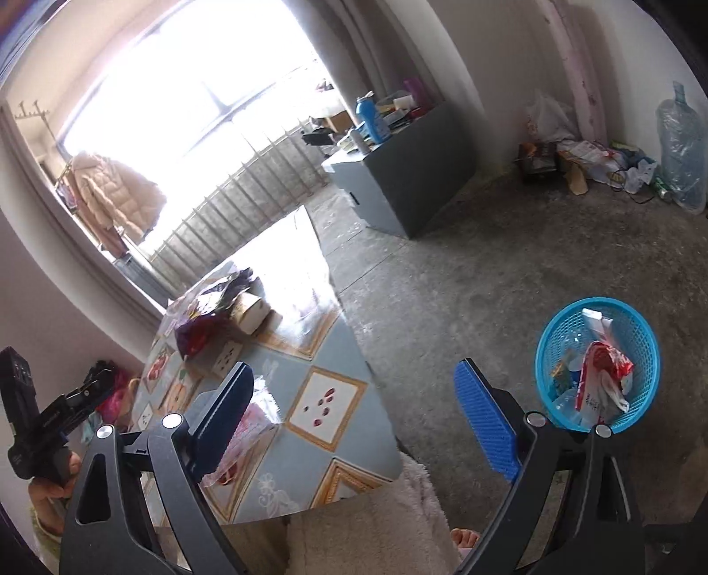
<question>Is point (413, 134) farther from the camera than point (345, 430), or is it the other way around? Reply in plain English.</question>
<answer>Point (413, 134) is deeper.</answer>
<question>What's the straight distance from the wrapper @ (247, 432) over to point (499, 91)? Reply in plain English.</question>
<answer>I'd say 54.8 in.</answer>
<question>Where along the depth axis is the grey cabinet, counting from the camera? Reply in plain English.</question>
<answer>37.9 in.</answer>
